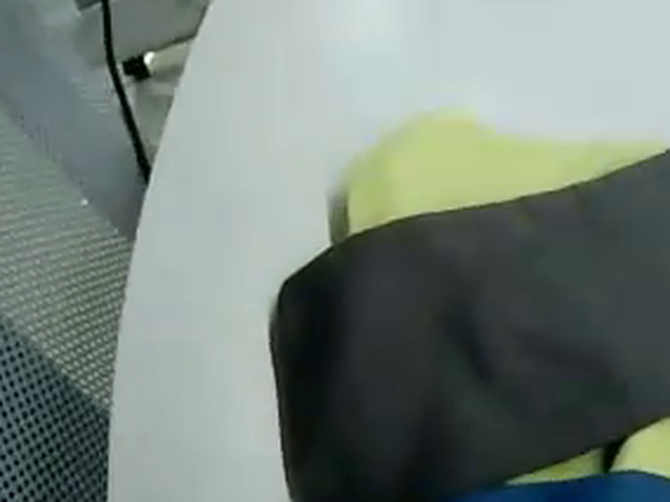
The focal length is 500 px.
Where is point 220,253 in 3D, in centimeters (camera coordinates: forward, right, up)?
(18.9, -4.4, 0.0)

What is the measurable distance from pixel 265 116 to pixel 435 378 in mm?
167

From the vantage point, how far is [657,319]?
0.147 meters

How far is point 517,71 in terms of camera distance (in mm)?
285

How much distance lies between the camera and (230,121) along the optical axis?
0.250 m

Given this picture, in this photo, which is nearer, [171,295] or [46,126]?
[171,295]

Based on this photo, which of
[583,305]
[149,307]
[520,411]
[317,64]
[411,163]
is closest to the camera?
[520,411]

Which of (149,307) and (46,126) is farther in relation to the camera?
(46,126)

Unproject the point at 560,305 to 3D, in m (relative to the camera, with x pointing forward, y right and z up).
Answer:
(0.153, 0.074, -0.017)

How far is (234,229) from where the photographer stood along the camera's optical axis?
0.646 ft

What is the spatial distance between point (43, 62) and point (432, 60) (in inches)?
8.69

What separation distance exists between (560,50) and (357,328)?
0.920 feet

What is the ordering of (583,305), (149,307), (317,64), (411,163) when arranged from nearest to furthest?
(583,305) → (149,307) → (411,163) → (317,64)

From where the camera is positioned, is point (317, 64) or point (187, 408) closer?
point (187, 408)

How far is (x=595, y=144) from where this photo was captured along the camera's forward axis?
227 millimetres

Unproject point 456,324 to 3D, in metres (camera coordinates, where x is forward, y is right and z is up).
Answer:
(0.150, 0.037, -0.023)

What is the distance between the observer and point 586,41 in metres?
0.331

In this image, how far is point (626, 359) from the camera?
137mm

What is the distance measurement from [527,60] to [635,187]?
14.2 centimetres

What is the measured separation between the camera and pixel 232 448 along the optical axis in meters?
0.137

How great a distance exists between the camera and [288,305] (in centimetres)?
16.6

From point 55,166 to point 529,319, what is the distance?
208 mm

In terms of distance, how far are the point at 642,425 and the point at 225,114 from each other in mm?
236
